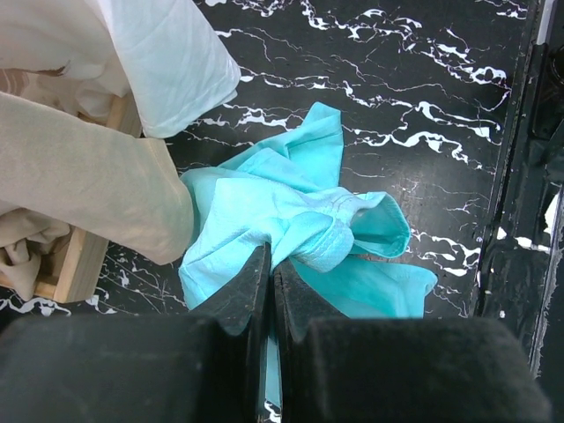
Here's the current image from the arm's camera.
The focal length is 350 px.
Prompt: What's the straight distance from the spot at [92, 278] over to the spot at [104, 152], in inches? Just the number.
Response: 11.1

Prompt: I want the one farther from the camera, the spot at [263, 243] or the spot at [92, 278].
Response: spot at [92, 278]

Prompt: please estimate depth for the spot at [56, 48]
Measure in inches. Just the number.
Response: 11.2

